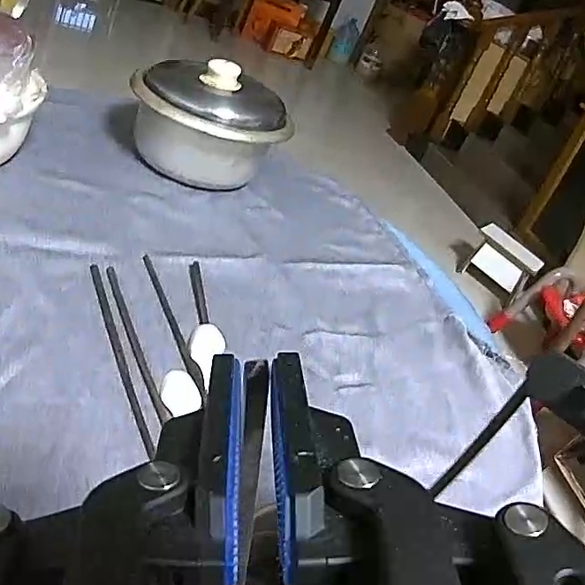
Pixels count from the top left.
### Suppose the fingers open to 90 mm. Is the metal pot located at x=207, y=119 narrow enough to slip between them? (Y/N)
N

### Express, in the camera's frame, the shift needed to bring the metal pot located at x=207, y=119 to the location of the dark chopstick located at x=104, y=307: left/right, up/down, forward/back.
74 mm to the left, 195 mm down, 175 mm back

